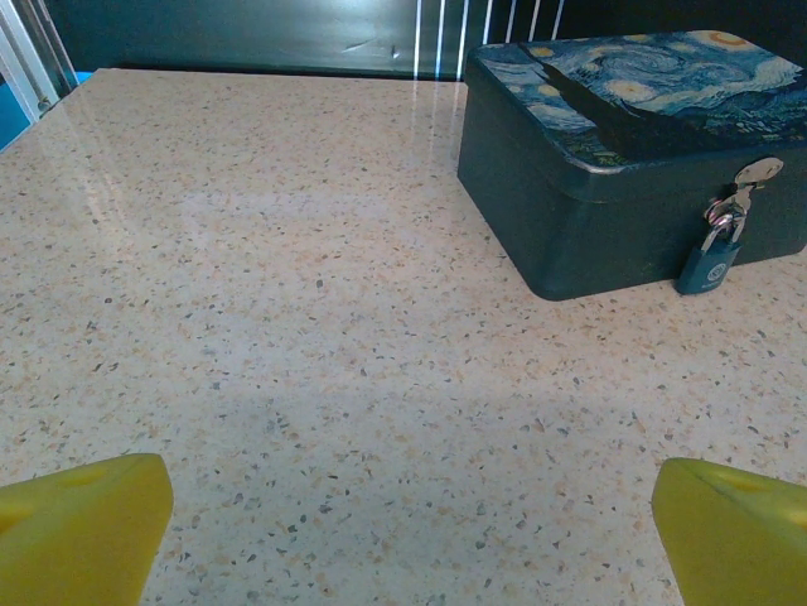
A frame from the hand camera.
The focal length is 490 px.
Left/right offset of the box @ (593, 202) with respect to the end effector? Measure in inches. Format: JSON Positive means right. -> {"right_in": 2.8}
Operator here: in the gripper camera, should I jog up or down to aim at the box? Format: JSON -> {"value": "up"}
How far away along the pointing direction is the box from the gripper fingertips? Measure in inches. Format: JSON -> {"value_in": 4.9}
